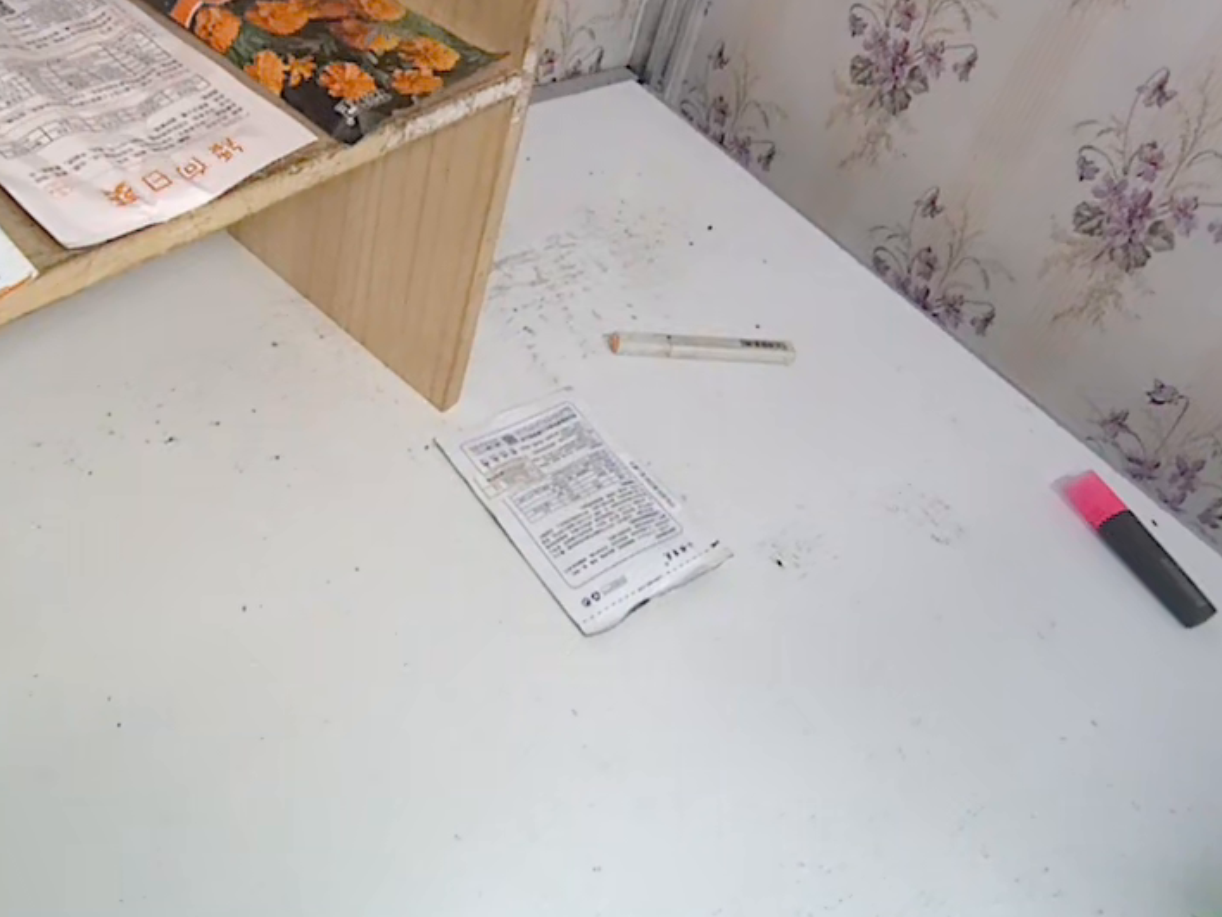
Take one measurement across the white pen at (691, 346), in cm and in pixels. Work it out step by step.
Physical size ≈ 13.3 cm
Edges: (606, 341), (794, 353)
Size in the image = √((794 − 606)² + (353 − 341)²) = 188 px
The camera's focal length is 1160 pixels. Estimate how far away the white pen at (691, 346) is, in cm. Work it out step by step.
Depth = focal length × physical size / size in the image = 1160 × 13.3 / 188 = 82.1 cm
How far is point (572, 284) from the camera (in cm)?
80.1
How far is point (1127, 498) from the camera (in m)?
0.763
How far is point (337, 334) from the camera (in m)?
0.720
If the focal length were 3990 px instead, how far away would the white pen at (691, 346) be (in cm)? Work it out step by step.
Depth = focal length × physical size / size in the image = 3990 × 13.3 / 188 = 282.3 cm
